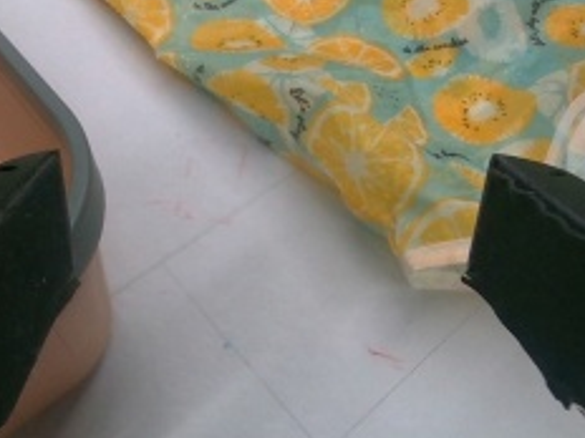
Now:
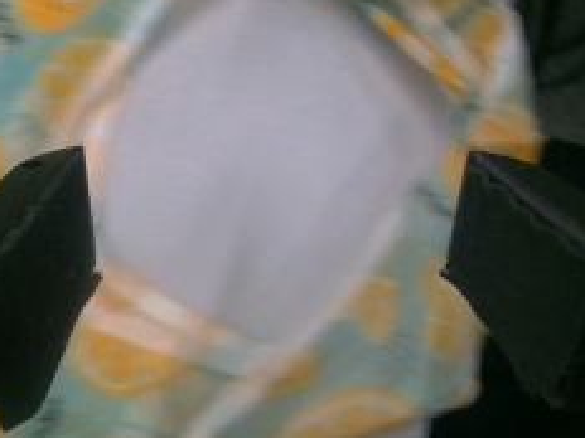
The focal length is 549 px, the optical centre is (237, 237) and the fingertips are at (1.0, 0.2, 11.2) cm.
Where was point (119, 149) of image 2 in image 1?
out of view
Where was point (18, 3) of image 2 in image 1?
[547, 24]
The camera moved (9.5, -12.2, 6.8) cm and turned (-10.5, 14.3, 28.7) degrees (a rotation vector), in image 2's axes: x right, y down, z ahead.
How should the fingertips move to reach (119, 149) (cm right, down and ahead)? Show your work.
Same point in image 1: out of view, so can't triangulate
Depth by eye ~ 19.4 cm
Right of the camera = (x - centre x) * depth / focal length = (119 - 237) * 19.4 / 549 = -4.2 cm
Down from the camera = (y - centre y) * depth / focal length = (149 - 237) * 19.4 / 549 = -3.1 cm
Offset = (right, down, depth) - fingertips = (-4.2, -3.1, 19.4) - (1.0, 0.2, 11.2) = (-5.2, -3.3, 8.2) cm
Between the fingers? no
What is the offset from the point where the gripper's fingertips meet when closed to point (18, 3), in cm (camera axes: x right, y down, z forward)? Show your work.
Same point in image 1: (547, 24)
Lens distortion: small
Without the rotation = (547, 24) rotated by (10.5, -14.3, -28.7) degrees = (251, -174)
Shift in x = 251 - 18 = 233 px
Pixels from centre = 251 - 237 = 14 px
Depth = (focal length * move right - pixels from centre * move ahead) / shift = (549 * 9.5 - 14 * 6.8) / 233 = (5215.5 - 95.2) / 233 = 5120.3 / 233 = 22.0 cm
Right of the camera = (x - centre x) * depth / focal length = (18 - 237) * 22.0 / 549 = -8.8 cm
Down from the camera = (y - centre y) * depth / focal length = (3 - 237) * 22.0 / 549 = -9.4 cm
Offset = (right, down, depth) - fingertips = (-8.8, -9.4, 22.0) - (1.0, 0.2, 11.2) = (-9.8, -9.6, 10.8) cm
Between the fingers? no
